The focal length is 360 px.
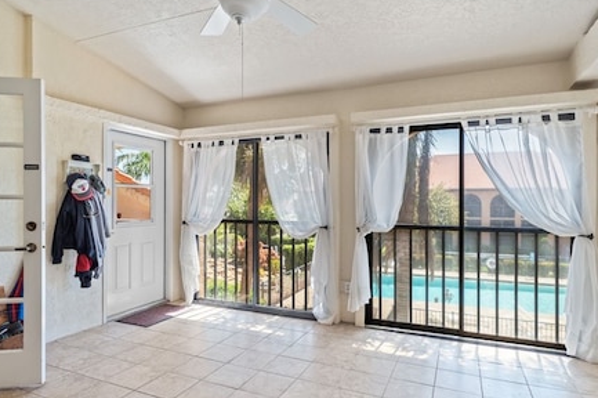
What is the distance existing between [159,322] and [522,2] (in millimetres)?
4047

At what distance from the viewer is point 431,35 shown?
110 inches

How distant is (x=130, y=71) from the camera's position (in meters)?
3.90

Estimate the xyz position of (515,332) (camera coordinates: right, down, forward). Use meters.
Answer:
(1.97, 1.22, 3.07)

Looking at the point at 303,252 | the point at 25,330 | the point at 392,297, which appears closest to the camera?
the point at 25,330

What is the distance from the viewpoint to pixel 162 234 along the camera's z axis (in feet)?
14.3

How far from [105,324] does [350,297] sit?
2473 millimetres

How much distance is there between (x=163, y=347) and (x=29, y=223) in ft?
4.59

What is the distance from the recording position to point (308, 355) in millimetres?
2795

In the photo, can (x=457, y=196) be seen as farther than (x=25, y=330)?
Yes

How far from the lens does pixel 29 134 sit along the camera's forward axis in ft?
7.97

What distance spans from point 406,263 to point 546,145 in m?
1.54

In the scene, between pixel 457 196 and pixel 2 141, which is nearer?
pixel 2 141

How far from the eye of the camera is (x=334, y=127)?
3.63m

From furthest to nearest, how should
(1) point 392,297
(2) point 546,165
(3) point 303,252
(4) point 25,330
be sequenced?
(3) point 303,252 > (1) point 392,297 > (2) point 546,165 > (4) point 25,330

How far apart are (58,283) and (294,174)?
2.41 meters

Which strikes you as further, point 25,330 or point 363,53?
point 363,53

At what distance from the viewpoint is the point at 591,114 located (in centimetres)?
273

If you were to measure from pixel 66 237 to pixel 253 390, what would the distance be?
217 centimetres

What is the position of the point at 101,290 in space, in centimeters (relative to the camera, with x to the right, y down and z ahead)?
(-197, 94, 356)

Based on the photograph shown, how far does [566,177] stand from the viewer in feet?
9.05

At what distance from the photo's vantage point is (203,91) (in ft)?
13.6

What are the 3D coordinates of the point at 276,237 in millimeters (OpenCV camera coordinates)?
(-249, 464, 4147)
